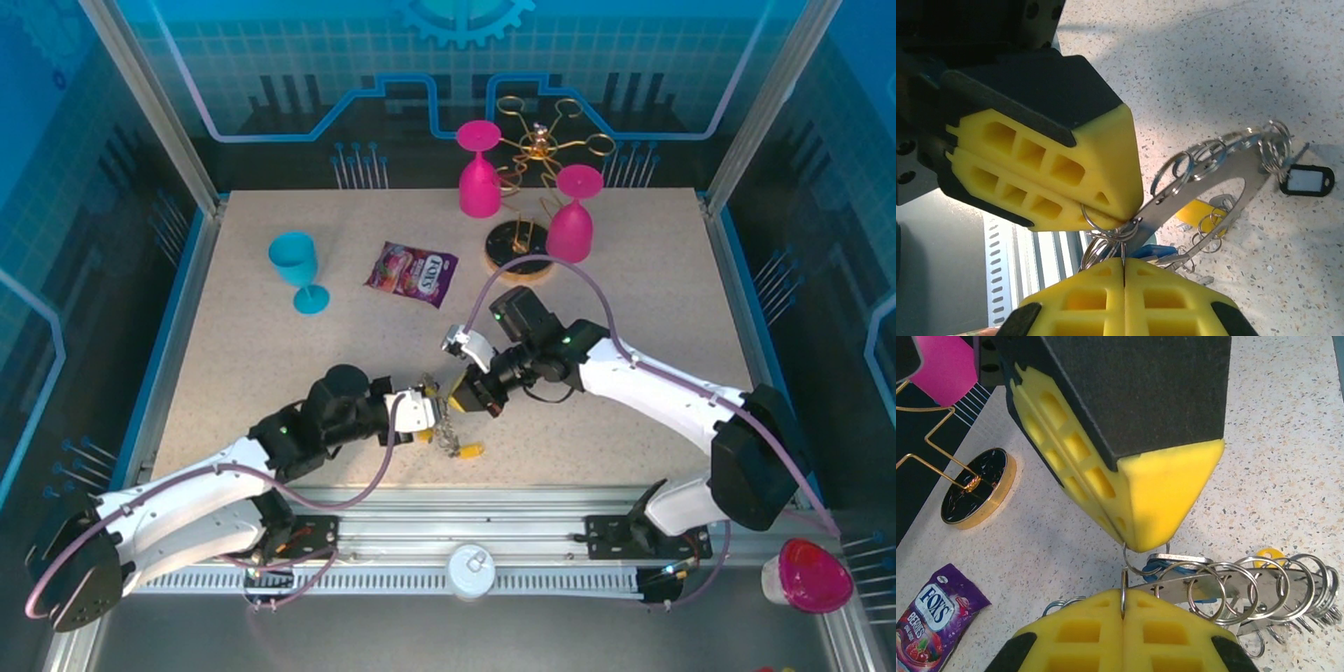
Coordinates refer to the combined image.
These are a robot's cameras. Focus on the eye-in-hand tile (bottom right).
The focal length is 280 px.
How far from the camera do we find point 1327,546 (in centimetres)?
19.7

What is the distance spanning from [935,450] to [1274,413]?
0.658m

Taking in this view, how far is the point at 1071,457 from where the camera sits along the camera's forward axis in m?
0.080

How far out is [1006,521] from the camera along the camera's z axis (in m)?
0.403

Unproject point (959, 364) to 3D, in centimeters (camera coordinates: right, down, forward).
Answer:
(-18.9, -16.5, 32.2)

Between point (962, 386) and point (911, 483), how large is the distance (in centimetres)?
34.8

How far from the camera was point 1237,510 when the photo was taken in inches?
9.61

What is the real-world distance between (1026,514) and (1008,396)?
0.312 metres

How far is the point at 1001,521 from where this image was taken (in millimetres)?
410

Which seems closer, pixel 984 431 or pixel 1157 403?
pixel 1157 403

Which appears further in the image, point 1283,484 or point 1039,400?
point 1283,484

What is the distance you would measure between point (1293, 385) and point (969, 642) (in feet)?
1.489

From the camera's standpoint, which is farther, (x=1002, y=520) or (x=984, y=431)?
(x=984, y=431)

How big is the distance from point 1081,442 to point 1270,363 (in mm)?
328

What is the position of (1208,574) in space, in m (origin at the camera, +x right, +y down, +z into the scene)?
(0.039, 0.031, 0.120)

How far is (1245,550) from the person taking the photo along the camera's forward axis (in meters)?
0.224

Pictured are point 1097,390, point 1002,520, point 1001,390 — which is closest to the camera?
point 1097,390

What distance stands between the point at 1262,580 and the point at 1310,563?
9.6 cm

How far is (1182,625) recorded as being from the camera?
2.72 inches

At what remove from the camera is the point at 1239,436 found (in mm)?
281

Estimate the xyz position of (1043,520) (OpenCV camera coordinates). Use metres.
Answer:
(-0.102, 0.021, 0.365)

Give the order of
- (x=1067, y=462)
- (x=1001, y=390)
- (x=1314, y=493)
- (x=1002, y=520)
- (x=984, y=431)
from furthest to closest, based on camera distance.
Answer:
(x=1001, y=390) → (x=984, y=431) → (x=1002, y=520) → (x=1314, y=493) → (x=1067, y=462)

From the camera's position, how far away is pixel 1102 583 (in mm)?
273
